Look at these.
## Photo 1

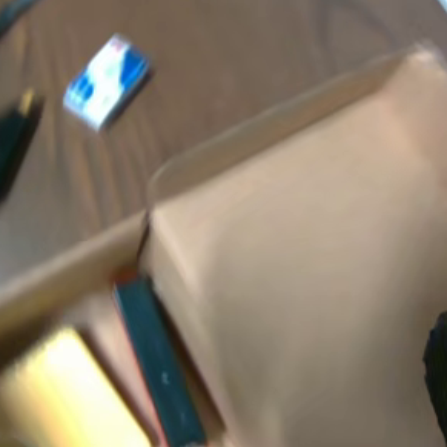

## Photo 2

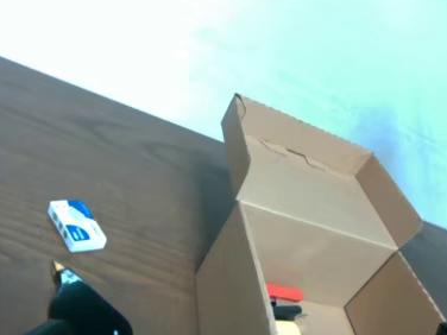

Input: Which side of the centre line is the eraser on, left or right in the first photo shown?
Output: left
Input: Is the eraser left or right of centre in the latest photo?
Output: left
